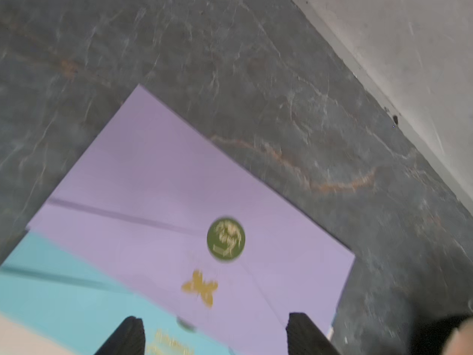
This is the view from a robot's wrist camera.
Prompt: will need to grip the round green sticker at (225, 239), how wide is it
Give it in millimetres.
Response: Approx. 30 mm.

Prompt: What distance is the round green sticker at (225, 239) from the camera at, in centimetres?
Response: Approx. 19.0 cm.

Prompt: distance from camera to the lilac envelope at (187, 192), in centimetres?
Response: Approx. 18.4 cm.

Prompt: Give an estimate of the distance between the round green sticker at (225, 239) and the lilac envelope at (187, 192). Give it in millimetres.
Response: Approx. 44 mm.

